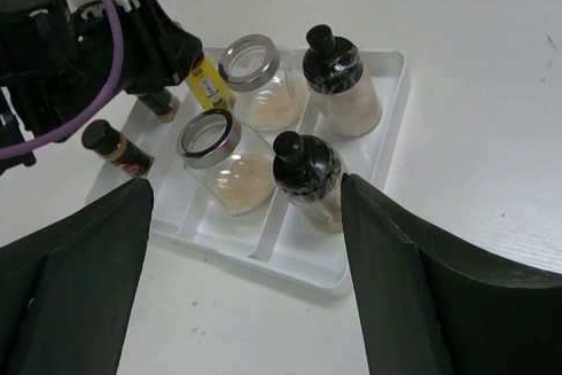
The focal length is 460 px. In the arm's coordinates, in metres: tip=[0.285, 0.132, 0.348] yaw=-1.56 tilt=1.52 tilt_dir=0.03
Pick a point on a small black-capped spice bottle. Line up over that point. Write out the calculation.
Small black-capped spice bottle: pixel (112, 143)
Spot straight below the gripper: (401, 355)
Error right in the image ~ -0.277 m
Error up in the image ~ 0.235 m
Image right, in the arm's axes = (cos(yaw), sin(yaw)) = (cos(-1.56), sin(-1.56)) = (0.011, -1.000)
Image up, in the arm's axes = (-sin(yaw), cos(yaw)) = (1.000, 0.011)
Move = error right * image right + error up * image up = -0.277 * (0.011, -1.000) + 0.235 * (1.000, 0.011) = (0.232, 0.280) m
Target = tip + move = (0.285, 0.132) + (0.232, 0.280) = (0.517, 0.412) m
Length of the move = sqrt(0.232**2 + 0.280**2) = 0.364 m
Lined up before the move (within 0.02 m)? 0.364 >= 0.02, so no
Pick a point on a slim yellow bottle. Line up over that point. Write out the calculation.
Slim yellow bottle: pixel (208, 87)
Spot straight below the gripper: (401, 355)
Error right in the image ~ -0.154 m
Error up in the image ~ 0.282 m
Image right, in the arm's axes = (cos(yaw), sin(yaw)) = (cos(-1.56), sin(-1.56)) = (0.011, -1.000)
Image up, in the arm's axes = (-sin(yaw), cos(yaw)) = (1.000, 0.011)
Move = error right * image right + error up * image up = -0.154 * (0.011, -1.000) + 0.282 * (1.000, 0.011) = (0.280, 0.157) m
Target = tip + move = (0.285, 0.132) + (0.280, 0.157) = (0.565, 0.289) m
Length of the move = sqrt(0.280**2 + 0.157**2) = 0.321 m
Lined up before the move (within 0.02 m)? 0.321 >= 0.02, so no
